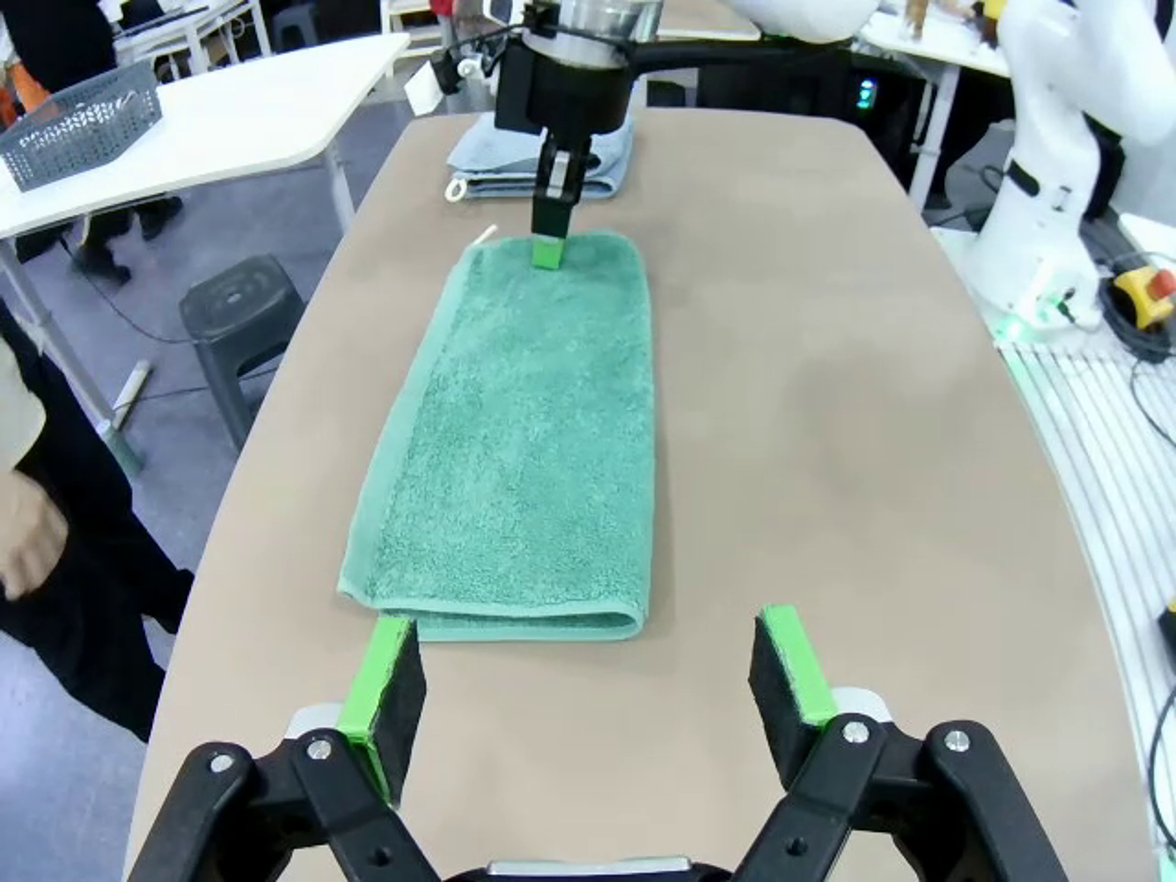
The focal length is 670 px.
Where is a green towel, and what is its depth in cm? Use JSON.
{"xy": [504, 522], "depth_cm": 39.8}
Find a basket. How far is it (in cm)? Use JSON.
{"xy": [96, 118], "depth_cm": 86.4}
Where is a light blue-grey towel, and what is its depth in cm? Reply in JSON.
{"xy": [497, 160], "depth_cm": 64.7}
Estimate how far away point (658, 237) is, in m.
0.587
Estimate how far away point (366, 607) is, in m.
0.366
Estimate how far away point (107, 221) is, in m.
2.409
